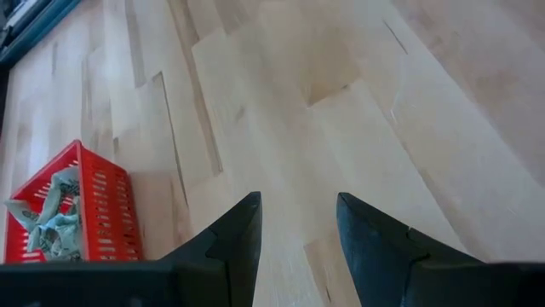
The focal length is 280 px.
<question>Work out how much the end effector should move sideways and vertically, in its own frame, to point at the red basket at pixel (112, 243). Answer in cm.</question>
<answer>The alignment correction needed for the red basket at pixel (112, 243) in the gripper's frame is 14.1 cm left and 8.6 cm down.</answer>
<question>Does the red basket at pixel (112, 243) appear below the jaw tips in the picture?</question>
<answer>Yes.</answer>
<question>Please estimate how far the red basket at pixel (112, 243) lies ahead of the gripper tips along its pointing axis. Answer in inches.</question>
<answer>Approximately 3.4 in.</answer>
